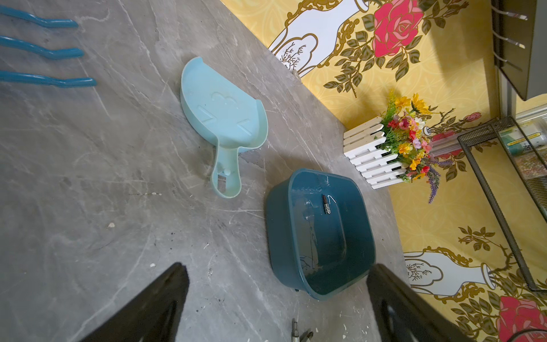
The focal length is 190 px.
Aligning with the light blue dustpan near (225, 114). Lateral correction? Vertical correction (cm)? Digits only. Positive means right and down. (-8, -2)
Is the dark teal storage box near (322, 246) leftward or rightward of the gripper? right
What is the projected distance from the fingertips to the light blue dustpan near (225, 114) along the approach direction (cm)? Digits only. 24
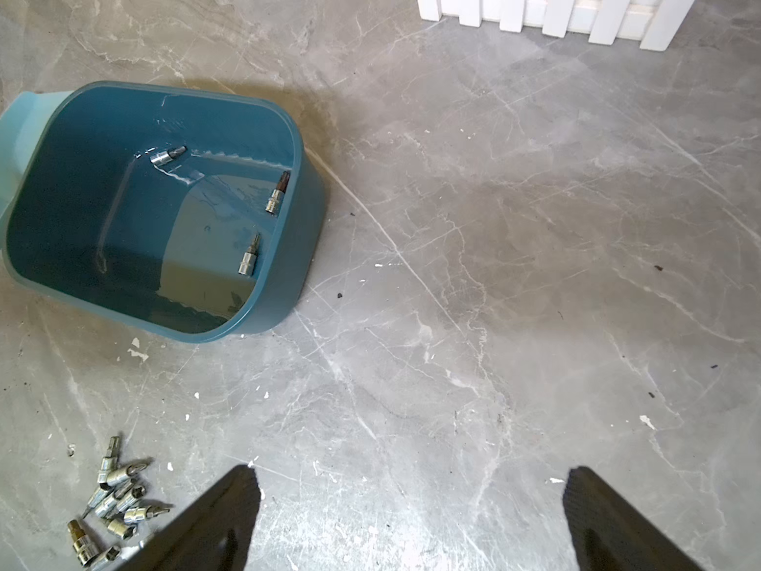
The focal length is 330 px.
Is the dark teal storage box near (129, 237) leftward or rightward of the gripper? left
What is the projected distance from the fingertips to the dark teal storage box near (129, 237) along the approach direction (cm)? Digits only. 24
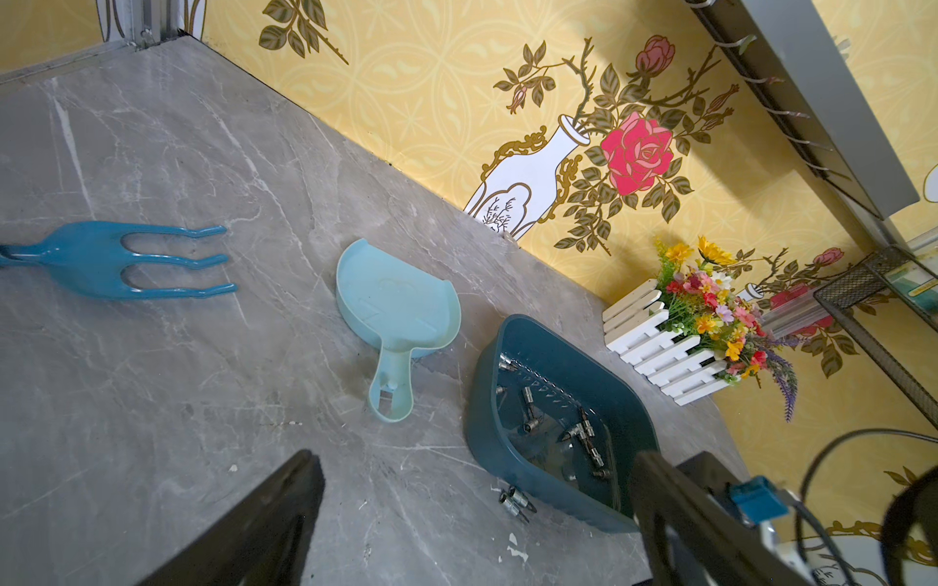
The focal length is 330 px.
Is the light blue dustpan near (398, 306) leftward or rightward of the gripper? left
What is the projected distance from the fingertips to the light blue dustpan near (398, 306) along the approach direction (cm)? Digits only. 26
